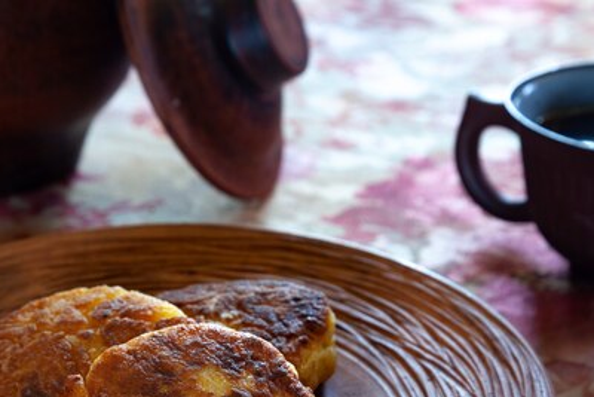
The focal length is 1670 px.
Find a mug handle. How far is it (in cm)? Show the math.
Pixel: (472, 158)
Opposite edges: (471, 94), (502, 219)
Apparent size = √((502 - 471)² + (219 - 94)²) = 129 px
True size ≈ 5.2 cm
Distance = focal length × true size / apparent size = 1670 × 5.2 / 129 = 67.3 cm
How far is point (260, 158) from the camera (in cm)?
72.2
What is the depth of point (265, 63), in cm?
68.4
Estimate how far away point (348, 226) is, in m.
0.723
